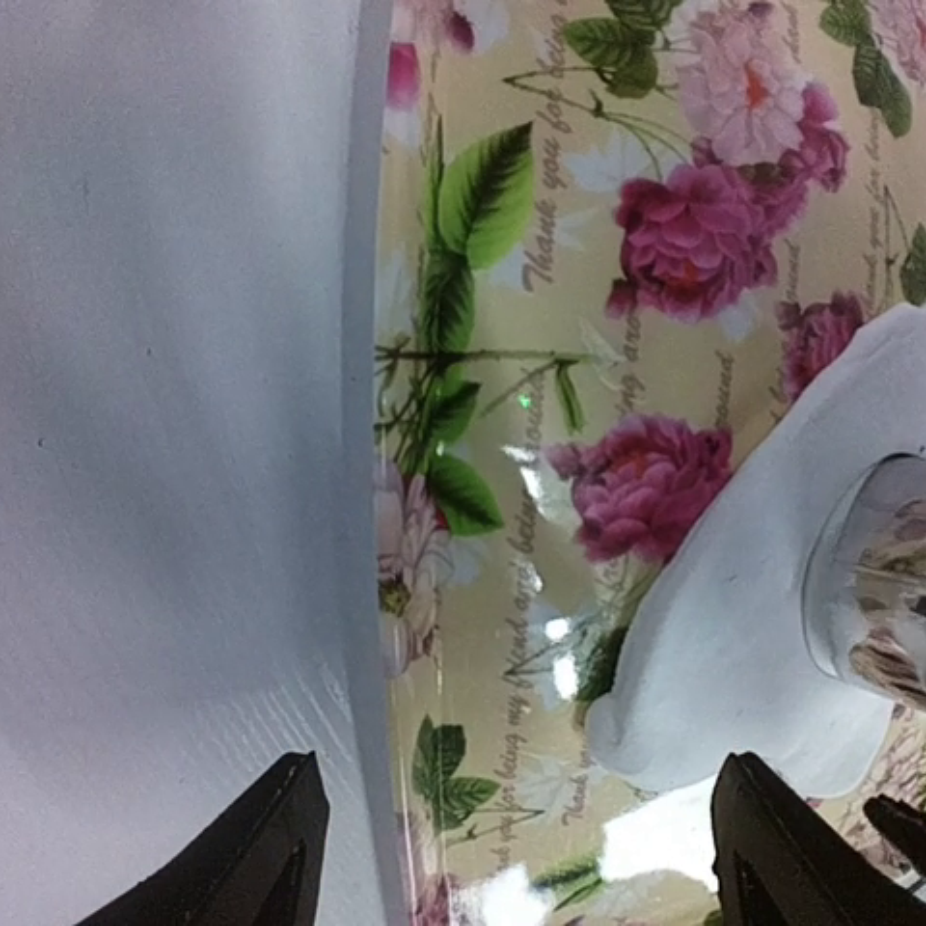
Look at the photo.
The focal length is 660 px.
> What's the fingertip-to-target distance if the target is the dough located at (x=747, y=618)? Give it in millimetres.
61 millimetres
